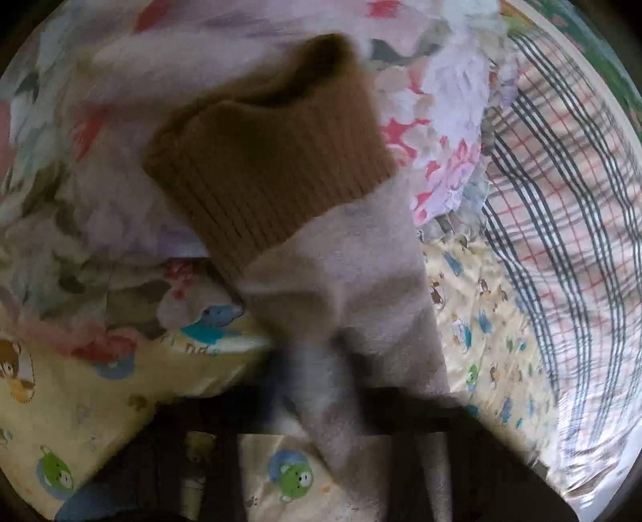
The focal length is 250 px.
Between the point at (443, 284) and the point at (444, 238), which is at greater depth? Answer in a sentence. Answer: Seen from the camera, of the point at (443, 284) and the point at (444, 238) the further one is the point at (444, 238).
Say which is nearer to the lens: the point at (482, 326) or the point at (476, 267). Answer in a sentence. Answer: Measured from the camera, the closer of the point at (482, 326) and the point at (476, 267) is the point at (482, 326).
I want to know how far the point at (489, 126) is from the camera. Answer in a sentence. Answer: From where the picture was taken, the point at (489, 126) is about 22 cm away.
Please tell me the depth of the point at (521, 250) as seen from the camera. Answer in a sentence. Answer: Seen from the camera, the point at (521, 250) lies at a depth of 27 cm.
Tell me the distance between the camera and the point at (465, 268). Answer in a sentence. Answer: In camera coordinates, the point at (465, 268) has a depth of 25 cm.
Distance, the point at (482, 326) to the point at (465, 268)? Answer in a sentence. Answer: The Euclidean distance from the point at (482, 326) to the point at (465, 268) measures 7 cm.
